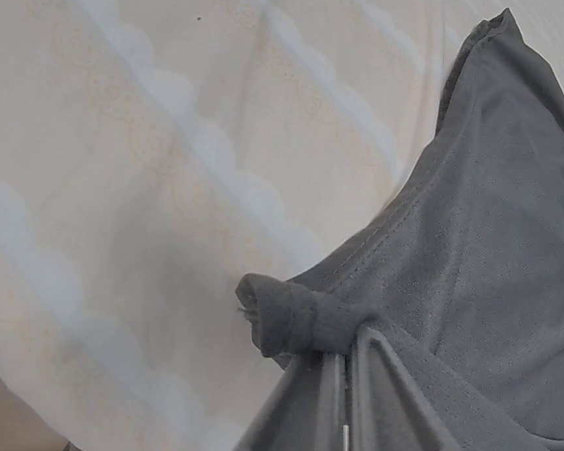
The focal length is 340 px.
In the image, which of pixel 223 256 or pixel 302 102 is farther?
pixel 302 102

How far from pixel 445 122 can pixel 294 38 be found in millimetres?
109

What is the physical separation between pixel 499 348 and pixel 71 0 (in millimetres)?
286

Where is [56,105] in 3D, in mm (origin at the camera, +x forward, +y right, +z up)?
(116, -89, 41)

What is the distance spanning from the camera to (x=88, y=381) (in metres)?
0.11

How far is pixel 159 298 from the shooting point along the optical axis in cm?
12.2

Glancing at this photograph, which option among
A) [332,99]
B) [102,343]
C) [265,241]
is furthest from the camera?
[332,99]

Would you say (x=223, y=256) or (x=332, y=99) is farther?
(x=332, y=99)

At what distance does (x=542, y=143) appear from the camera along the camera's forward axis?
0.796 ft

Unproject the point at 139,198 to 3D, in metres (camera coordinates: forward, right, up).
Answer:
(0.125, -0.053, 0.009)

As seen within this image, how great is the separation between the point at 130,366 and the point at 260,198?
80mm

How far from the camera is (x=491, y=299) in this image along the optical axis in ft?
0.59

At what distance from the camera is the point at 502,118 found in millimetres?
227

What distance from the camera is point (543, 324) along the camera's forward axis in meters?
0.20

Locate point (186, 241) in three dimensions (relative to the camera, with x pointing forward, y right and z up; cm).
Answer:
(12.9, -3.6, -0.6)

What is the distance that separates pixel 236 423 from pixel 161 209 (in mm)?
84

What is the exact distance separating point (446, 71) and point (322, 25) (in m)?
0.10

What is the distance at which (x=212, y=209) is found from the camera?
135 mm

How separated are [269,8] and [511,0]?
1.270 feet

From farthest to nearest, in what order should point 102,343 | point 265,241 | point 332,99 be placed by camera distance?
point 332,99
point 265,241
point 102,343

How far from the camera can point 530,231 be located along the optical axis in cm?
20.9

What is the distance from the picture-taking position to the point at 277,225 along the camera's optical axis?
0.472 ft

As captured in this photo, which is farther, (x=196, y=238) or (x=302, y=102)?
(x=302, y=102)
